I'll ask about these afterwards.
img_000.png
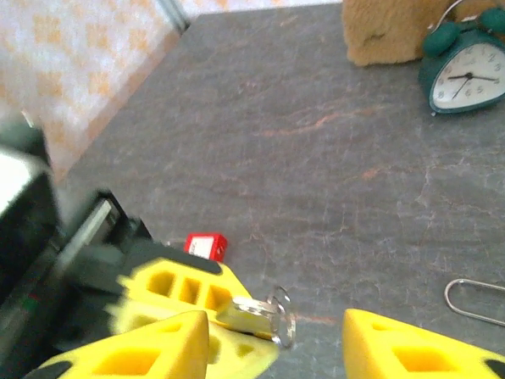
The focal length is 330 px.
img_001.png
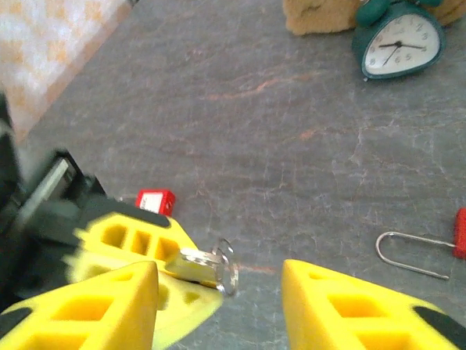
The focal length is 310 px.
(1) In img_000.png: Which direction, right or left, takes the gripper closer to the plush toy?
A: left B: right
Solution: B
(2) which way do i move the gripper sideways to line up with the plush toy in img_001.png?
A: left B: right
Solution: B
